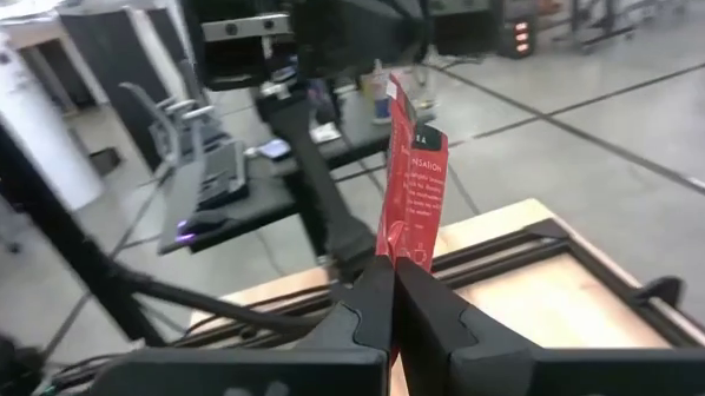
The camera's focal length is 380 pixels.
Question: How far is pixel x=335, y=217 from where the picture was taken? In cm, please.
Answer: 61.3 cm

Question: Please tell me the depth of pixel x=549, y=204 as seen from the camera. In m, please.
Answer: 2.139 m

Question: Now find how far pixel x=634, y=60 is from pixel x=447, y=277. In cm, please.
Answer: 406.0 cm

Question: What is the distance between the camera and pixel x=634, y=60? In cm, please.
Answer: 355.1 cm

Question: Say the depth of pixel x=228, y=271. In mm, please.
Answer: 2358 mm

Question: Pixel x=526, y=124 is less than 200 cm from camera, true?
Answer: nope

